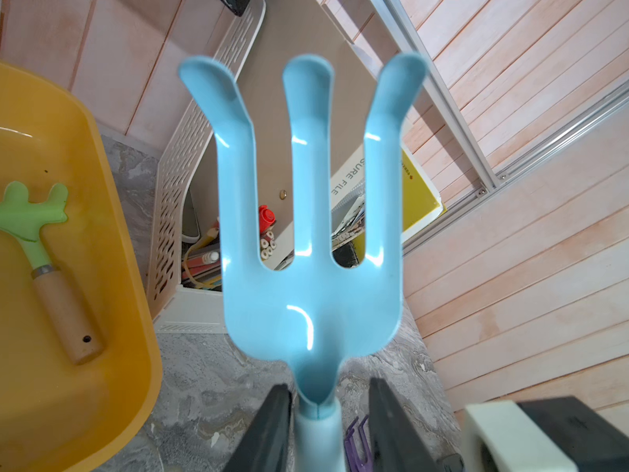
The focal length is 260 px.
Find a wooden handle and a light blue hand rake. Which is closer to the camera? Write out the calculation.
Wooden handle: at (77, 335), depth ≈ 22.1 cm
Light blue hand rake: at (316, 313), depth ≈ 9.9 cm
Depths: 9.9 < 22.1
Closer: light blue hand rake
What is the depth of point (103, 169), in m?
0.27
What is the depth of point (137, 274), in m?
0.23
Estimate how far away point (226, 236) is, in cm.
10.2
